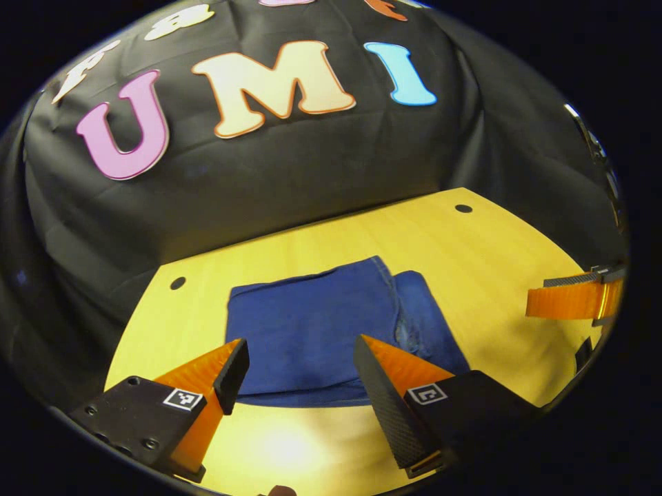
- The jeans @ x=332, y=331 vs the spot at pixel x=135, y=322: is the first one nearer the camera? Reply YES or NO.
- YES
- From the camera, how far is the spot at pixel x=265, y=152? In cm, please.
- roughly 43.9cm
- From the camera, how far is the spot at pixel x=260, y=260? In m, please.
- roughly 0.522m
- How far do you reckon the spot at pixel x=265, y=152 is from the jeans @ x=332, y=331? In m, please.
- roughly 0.432m
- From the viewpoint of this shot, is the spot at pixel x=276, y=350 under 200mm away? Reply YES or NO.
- NO
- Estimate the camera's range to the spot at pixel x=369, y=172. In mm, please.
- roughly 546mm
